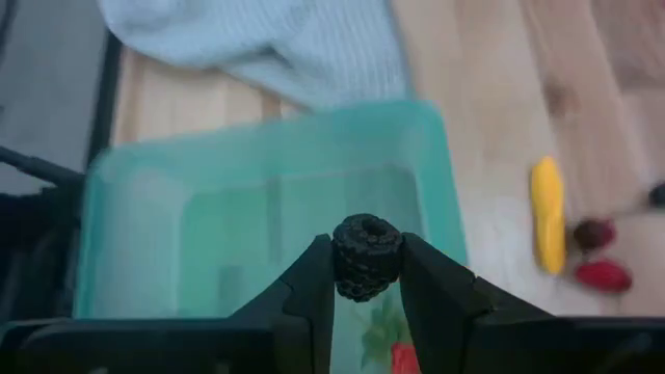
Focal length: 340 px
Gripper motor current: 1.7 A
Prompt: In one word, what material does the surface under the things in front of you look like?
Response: Wood

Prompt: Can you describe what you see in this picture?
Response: My gripper is holding a small dark, bumpy object above an open plastic container, with a cloth and some small colourful items nearby.

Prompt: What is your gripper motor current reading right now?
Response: My gripper motor current reads 1.7 A.

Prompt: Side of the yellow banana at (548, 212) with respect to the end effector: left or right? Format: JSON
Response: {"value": "right"}

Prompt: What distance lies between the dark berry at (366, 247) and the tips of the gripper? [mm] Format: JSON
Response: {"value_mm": 16}

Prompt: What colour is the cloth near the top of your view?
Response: Pale blue-grey

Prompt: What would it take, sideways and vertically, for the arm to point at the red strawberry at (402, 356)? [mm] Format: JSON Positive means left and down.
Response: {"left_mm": -24, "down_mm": 82}

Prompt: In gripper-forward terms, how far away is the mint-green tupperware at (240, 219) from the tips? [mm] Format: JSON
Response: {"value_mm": 113}

